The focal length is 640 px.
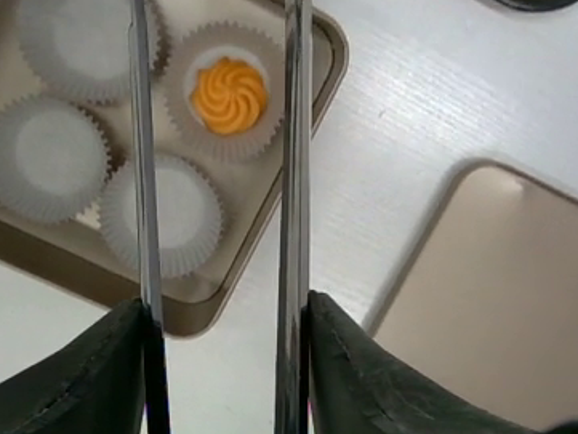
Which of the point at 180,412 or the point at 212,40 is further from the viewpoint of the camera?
the point at 180,412

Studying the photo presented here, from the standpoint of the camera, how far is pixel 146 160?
1.139ft

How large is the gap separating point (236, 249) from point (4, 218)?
0.140 metres

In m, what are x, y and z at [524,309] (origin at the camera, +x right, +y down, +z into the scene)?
(0.148, 0.059, 0.406)

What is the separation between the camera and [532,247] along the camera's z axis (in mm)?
397

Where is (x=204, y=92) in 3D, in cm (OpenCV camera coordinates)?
(-4.7, -6.9, 34.9)

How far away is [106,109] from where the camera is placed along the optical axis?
35.8 centimetres

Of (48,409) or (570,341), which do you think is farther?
(570,341)

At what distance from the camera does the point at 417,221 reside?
0.390 m

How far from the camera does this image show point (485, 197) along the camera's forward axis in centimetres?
38.5

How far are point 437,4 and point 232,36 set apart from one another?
0.381 feet

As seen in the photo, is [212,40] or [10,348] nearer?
[212,40]

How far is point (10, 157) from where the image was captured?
0.344 meters

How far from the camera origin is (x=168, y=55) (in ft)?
1.153

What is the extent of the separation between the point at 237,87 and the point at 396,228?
0.128 m

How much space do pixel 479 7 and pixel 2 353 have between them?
0.355 meters

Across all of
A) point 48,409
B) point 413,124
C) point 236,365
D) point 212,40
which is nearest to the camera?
point 48,409

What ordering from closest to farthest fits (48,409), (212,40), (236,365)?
(48,409), (212,40), (236,365)

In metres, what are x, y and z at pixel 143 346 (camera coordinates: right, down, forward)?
(-0.028, 0.025, 0.120)

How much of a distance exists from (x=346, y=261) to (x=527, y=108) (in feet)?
0.456

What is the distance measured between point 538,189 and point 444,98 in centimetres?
8.1

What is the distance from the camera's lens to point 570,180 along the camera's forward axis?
0.391 metres

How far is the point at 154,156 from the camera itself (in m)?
0.357
